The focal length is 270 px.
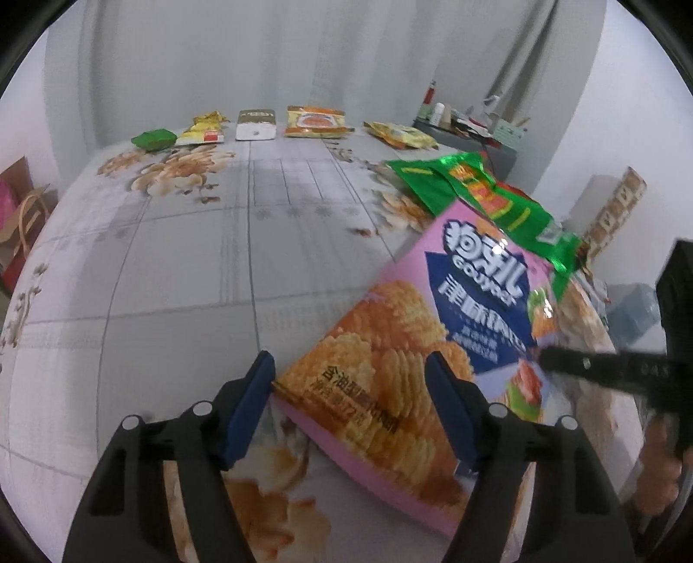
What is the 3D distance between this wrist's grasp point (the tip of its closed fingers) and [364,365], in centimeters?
1.3

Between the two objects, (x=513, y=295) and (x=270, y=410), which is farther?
(x=513, y=295)

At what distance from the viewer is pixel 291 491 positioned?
0.091 m

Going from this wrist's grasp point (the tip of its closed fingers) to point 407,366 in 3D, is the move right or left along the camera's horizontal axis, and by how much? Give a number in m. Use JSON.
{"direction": "right", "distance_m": 0.030}

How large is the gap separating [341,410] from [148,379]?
101mm

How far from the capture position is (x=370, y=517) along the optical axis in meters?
0.087

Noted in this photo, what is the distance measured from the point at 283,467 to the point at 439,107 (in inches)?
45.48

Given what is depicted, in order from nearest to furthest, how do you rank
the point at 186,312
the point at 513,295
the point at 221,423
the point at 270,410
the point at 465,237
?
1. the point at 221,423
2. the point at 270,410
3. the point at 186,312
4. the point at 513,295
5. the point at 465,237

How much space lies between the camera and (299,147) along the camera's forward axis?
0.302 metres

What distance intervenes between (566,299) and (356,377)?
0.252 meters

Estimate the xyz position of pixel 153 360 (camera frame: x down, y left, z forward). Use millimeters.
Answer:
(36, 103, 112)

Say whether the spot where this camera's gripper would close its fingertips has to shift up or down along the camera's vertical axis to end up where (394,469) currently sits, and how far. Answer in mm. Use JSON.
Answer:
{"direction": "down", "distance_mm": 38}

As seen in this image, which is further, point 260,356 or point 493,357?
point 493,357

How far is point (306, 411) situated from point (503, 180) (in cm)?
142.4

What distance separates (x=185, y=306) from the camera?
13.7 cm

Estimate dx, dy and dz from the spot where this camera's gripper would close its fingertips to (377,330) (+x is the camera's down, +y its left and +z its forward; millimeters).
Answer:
(-15, -16, 4)

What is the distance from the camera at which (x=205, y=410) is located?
2.66 inches

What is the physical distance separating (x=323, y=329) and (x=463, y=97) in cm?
140.0

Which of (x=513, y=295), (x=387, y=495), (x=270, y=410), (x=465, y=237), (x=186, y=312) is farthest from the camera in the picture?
(x=465, y=237)

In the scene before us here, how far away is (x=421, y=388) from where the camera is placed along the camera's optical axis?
0.117m

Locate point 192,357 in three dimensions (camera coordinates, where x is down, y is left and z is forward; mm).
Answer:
(34, 80, 120)

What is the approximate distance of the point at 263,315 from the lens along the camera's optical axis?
14.5 centimetres

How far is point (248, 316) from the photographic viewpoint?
0.142 meters

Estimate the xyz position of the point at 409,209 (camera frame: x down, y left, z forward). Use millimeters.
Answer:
(-80, -61, 246)

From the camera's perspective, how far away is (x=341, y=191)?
0.800 ft

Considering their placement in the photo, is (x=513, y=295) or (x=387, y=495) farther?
(x=513, y=295)

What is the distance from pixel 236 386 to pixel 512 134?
1.438 meters
